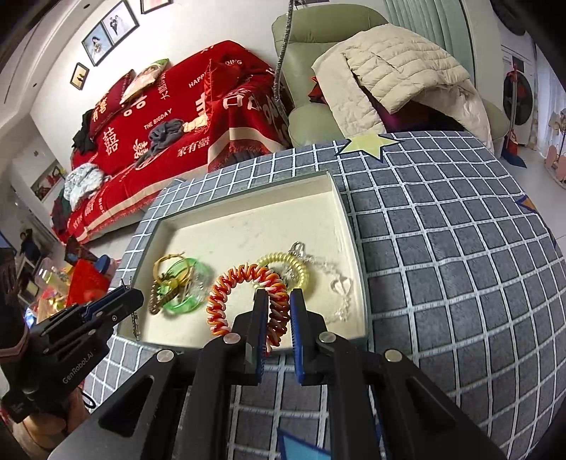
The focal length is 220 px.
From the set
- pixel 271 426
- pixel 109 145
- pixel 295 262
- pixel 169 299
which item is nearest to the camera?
pixel 271 426

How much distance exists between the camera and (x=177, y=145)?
40.76 inches

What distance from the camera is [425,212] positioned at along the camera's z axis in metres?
0.217

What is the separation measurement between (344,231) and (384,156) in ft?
0.581

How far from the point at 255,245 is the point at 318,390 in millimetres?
179

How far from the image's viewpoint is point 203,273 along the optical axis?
253 mm

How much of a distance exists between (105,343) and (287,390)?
152 mm

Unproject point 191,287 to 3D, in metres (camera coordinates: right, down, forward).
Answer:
(-0.101, 0.054, 0.239)

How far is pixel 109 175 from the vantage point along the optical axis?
5.219 feet

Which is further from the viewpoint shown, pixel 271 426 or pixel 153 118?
pixel 153 118

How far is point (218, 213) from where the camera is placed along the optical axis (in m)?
0.326

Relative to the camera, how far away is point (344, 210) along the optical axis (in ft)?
0.723

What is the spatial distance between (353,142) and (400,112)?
273 mm

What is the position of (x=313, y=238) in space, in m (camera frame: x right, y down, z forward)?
(0.042, -0.004, 0.249)

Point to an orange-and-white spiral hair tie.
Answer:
(230, 297)

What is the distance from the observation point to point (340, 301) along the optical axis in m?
0.191

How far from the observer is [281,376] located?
0.166 m

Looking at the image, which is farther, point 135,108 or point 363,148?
point 135,108
